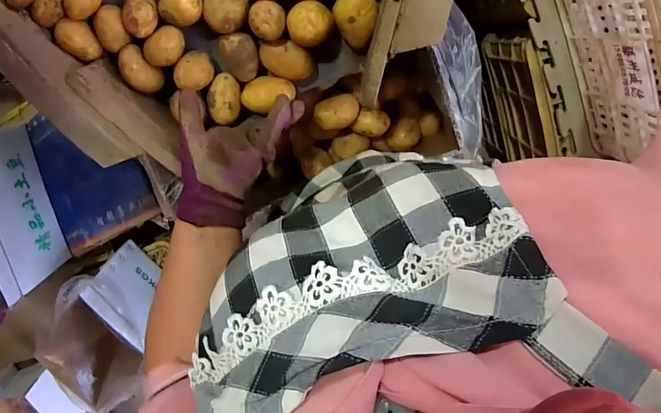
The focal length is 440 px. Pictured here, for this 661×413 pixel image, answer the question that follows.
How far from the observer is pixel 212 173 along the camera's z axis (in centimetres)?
40.2

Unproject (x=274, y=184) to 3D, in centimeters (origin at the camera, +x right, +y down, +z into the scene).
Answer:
(-9.0, -3.3, 69.4)

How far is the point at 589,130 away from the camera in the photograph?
64.3 cm

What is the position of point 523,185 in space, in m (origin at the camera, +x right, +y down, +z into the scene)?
(0.115, -0.011, 0.244)

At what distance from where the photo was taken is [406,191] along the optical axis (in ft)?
0.86

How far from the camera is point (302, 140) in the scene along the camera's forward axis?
2.020ft

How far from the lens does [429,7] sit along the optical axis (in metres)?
0.33

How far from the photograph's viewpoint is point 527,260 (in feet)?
0.67

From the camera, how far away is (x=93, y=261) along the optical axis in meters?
1.23

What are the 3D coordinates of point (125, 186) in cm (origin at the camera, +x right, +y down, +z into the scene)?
(-49.4, -3.3, 97.1)

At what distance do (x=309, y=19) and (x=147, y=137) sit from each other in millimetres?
200

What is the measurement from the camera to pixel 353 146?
23.63 inches

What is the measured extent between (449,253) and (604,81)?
1.695 ft

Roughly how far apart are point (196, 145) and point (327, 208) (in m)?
0.17

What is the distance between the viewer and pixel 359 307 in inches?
8.56
